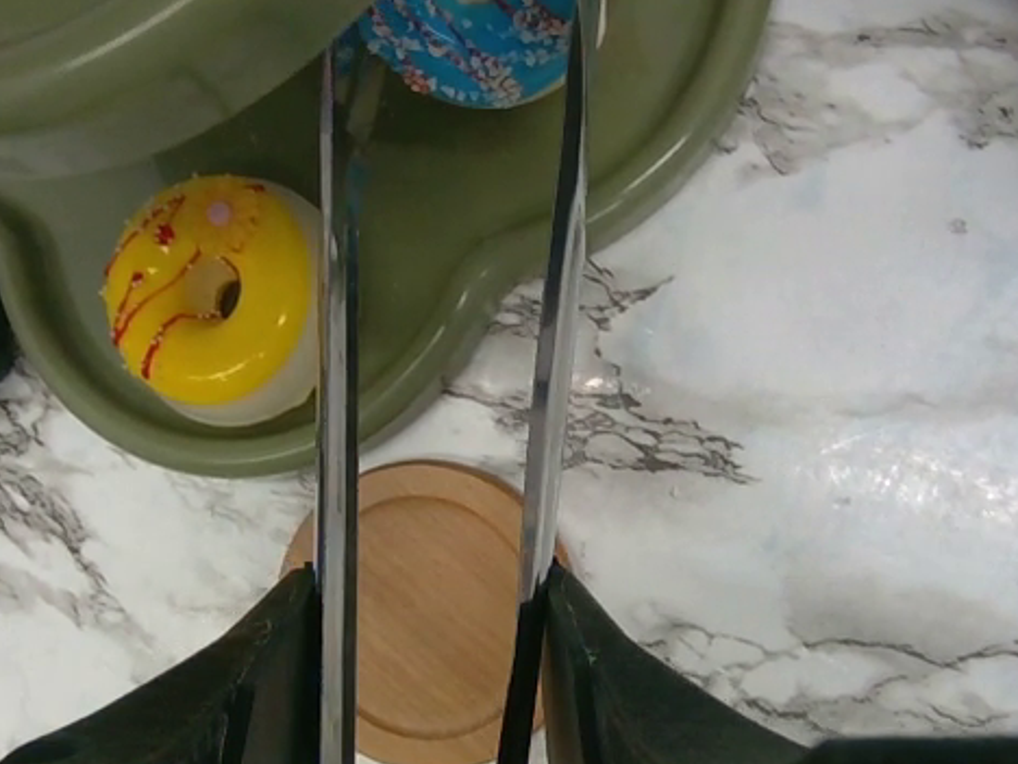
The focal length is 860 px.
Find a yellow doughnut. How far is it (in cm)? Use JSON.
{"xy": [209, 288], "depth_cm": 22.7}
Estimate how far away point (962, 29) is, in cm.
21.2
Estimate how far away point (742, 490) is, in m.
0.229
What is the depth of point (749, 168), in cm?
22.5
